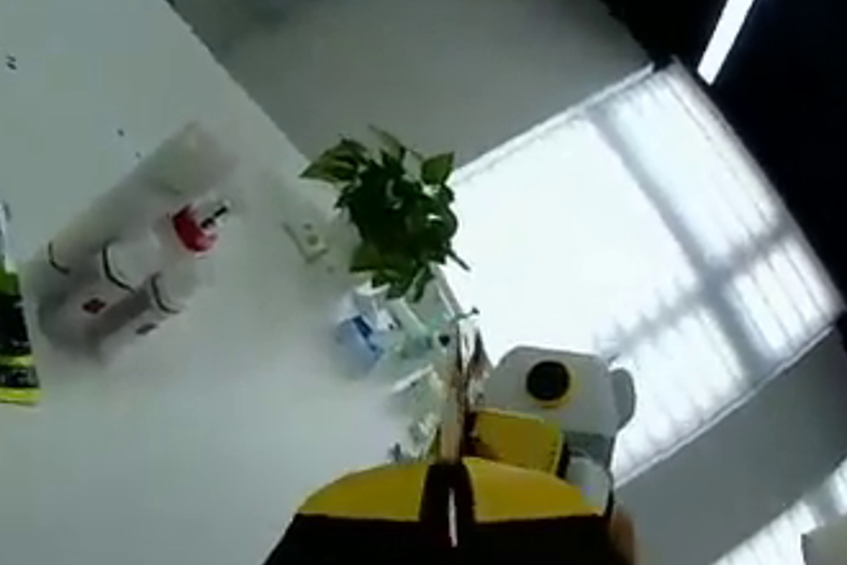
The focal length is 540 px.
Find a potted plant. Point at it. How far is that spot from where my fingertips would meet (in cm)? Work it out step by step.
Where the fingertips would meet: pixel (429, 420), depth ≈ 12.4 cm
Potted plant: pixel (396, 196), depth ≈ 109.8 cm
Forward = object depth - fingertip depth = 109.8 - 12.4 = 97.4 cm
Right of the fingertips ≈ -8.5 cm
Down from the fingertips ≈ -8.0 cm
Total distance = √(forward² + right² + down²) = √(97.4² + (-8.5)² + (-8.0)²) = 98.1 cm
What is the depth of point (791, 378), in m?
2.31
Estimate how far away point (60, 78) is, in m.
0.47
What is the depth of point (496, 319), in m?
2.51
